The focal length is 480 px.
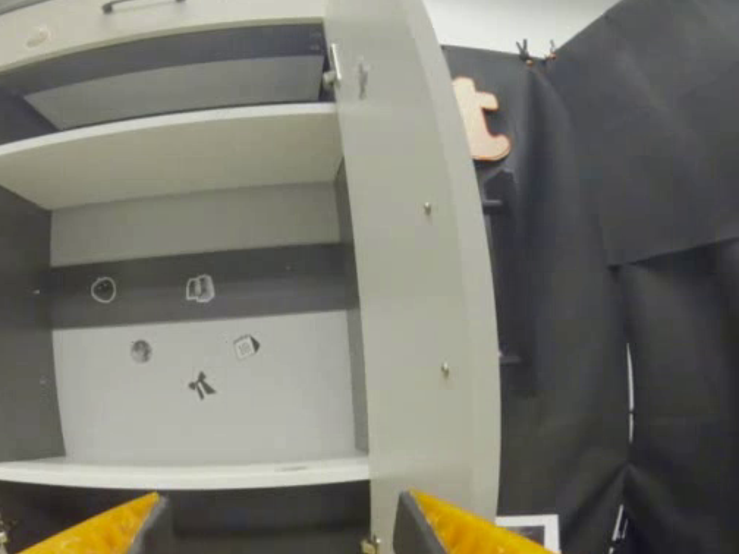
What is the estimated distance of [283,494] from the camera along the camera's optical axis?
661 mm

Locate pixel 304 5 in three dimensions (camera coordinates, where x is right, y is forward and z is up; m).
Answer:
(-0.063, 0.515, 0.406)

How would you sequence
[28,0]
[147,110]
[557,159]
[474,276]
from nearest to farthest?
[474,276] < [28,0] < [147,110] < [557,159]

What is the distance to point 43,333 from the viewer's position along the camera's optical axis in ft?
2.054

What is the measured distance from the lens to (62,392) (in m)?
0.653

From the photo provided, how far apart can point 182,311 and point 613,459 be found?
43.69 inches

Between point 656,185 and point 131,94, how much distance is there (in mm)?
1066

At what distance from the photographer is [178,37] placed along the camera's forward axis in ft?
1.633

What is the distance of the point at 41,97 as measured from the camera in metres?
0.547

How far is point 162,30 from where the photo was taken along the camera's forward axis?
0.477 meters

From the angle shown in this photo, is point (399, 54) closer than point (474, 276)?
No

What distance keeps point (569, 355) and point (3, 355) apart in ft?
3.720

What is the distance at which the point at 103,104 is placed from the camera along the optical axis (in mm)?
626

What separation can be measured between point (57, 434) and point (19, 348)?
0.200m

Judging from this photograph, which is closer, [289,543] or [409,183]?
[409,183]

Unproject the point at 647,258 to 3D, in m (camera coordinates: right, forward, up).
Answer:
(0.663, 0.972, 0.065)

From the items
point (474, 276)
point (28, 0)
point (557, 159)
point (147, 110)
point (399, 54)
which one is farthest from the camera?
point (557, 159)

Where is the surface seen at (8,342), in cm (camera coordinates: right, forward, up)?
(-50.9, 51.7, -9.6)

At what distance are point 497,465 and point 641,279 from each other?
0.989 m

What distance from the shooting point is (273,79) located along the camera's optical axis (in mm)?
656

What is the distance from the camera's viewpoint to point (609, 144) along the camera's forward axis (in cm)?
103.4

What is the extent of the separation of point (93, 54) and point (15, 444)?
636mm

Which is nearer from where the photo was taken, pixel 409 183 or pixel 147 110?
pixel 409 183
